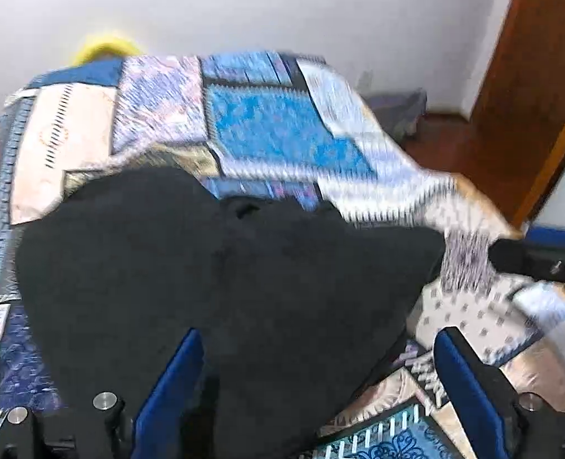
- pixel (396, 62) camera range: 63in
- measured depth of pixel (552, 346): 8in
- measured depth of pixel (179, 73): 24in
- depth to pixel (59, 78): 20in
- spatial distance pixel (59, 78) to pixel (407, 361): 29in
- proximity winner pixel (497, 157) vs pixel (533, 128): pixel (533, 128)
